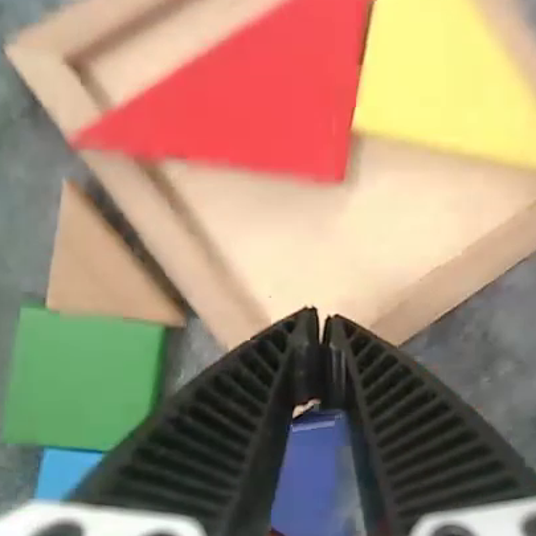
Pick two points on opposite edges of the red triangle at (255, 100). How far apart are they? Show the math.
True span ≈ 4.1 cm
Edges: (219, 44), (303, 175)
Apparent span = √((303 − 219)² + (175 − 44)²) = 156 px
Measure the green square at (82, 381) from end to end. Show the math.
True span ≈ 3.5 cm
Edges: (74, 447), (92, 316)
Apparent span = √((92 − 74)² + (447 − 316)²) = 132 px
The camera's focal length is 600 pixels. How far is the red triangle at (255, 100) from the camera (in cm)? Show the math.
Distance from the camera = focal length × true span / apparent span = 600 × 4.1 / 156 = 15.8 cm
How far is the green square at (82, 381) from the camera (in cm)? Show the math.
Distance from the camera = focal length × true span / apparent span = 600 × 3.5 / 132 = 15.9 cm
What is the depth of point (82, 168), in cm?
16.3
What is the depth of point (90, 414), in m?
0.159
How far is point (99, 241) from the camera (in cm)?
15.8
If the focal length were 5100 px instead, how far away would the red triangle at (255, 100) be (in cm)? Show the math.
Distance from the camera = focal length × true span / apparent span = 5100 × 4.1 / 156 = 134.0 cm
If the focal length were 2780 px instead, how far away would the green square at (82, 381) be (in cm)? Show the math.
Distance from the camera = focal length × true span / apparent span = 2780 × 3.5 / 132 = 73.7 cm
